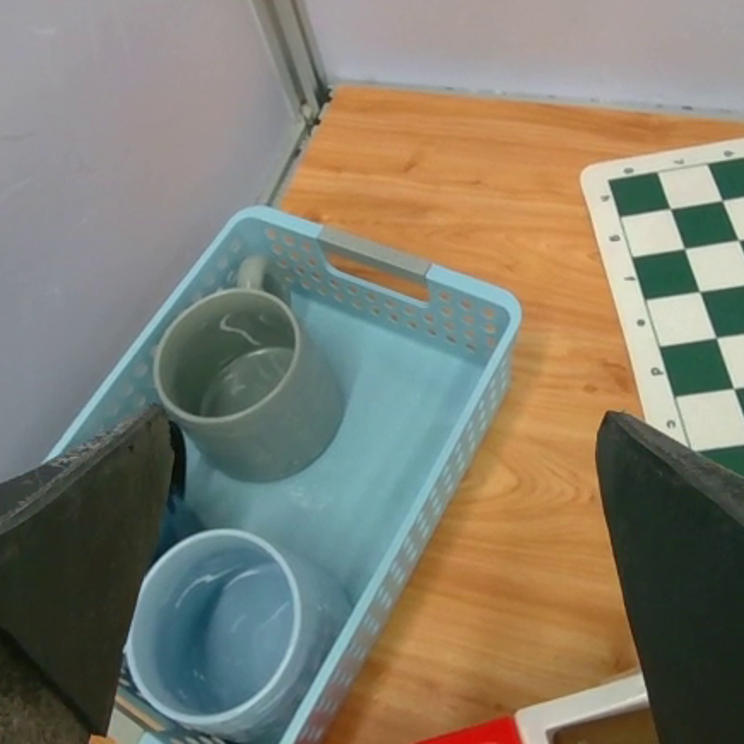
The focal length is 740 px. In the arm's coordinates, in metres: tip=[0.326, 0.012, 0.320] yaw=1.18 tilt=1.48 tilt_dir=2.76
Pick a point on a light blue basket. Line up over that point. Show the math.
Light blue basket: pixel (421, 351)
Going straight down, the gripper lands at: (485, 683)
Error right in the picture: about -0.030 m
Error up in the picture: about 0.208 m
Picture right, in the arm's axes = (cos(yaw), sin(yaw)) = (cos(1.18), sin(1.18)) = (0.381, 0.925)
Picture up, in the arm's axes = (-sin(yaw), cos(yaw)) = (-0.925, 0.381)
Move = error right * picture right + error up * picture up = -0.030 * (0.381, 0.925) + 0.208 * (-0.925, 0.381) = (-0.204, 0.051) m
New position = tip + move = (0.326, 0.012) + (-0.204, 0.051) = (0.122, 0.063) m
Length of the move = sqrt((-0.204)^2 + 0.051^2) = 0.210 m
Lined up before the move (within 0.02 m)? 0.210 >= 0.02, so no
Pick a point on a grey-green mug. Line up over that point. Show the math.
Grey-green mug: pixel (240, 337)
Going straight down, the gripper lands at: (485, 683)
Error right in the picture: about -0.138 m
Error up in the picture: about 0.195 m
Picture right, in the arm's axes = (cos(yaw), sin(yaw)) = (cos(1.18), sin(1.18)) = (0.381, 0.925)
Picture up, in the arm's axes = (-sin(yaw), cos(yaw)) = (-0.925, 0.381)
Move = error right * picture right + error up * picture up = -0.138 * (0.381, 0.925) + 0.195 * (-0.925, 0.381) = (-0.233, -0.053) m
New position = tip + move = (0.326, 0.012) + (-0.233, -0.053) = (0.093, -0.041) m
Length of the move = sqrt((-0.233)^2 + (-0.053)^2) = 0.239 m
Lined up before the move (within 0.02 m)? 0.239 >= 0.02, so no
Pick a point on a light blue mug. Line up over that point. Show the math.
Light blue mug: pixel (243, 608)
Going straight down, the gripper lands at: (485, 683)
Error right in the picture: about -0.136 m
Error up in the picture: about 0.041 m
Picture right, in the arm's axes = (cos(yaw), sin(yaw)) = (cos(1.18), sin(1.18)) = (0.381, 0.925)
Picture up, in the arm's axes = (-sin(yaw), cos(yaw)) = (-0.925, 0.381)
Move = error right * picture right + error up * picture up = -0.136 * (0.381, 0.925) + 0.041 * (-0.925, 0.381) = (-0.090, -0.110) m
New position = tip + move = (0.326, 0.012) + (-0.090, -0.110) = (0.236, -0.098) m
Length of the move = sqrt((-0.090)^2 + (-0.110)^2) = 0.142 m
Lined up before the move (within 0.02 m)? 0.142 >= 0.02, so no
